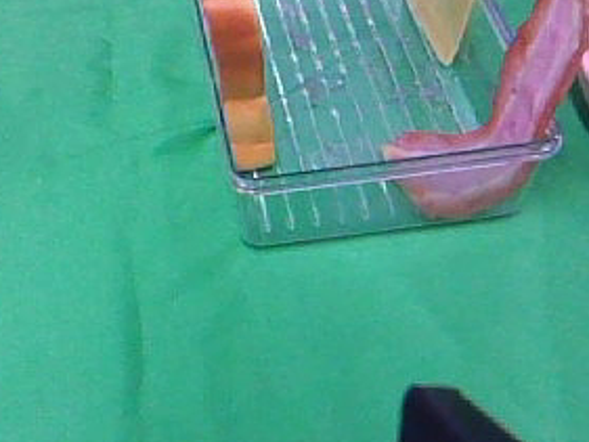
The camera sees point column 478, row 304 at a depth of 17.1 inches.
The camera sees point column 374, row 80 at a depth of 20.3 inches.
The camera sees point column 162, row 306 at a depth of 16.8 inches.
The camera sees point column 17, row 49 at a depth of 20.6 inches.
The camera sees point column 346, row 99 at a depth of 19.9 inches.
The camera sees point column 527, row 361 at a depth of 16.4 inches.
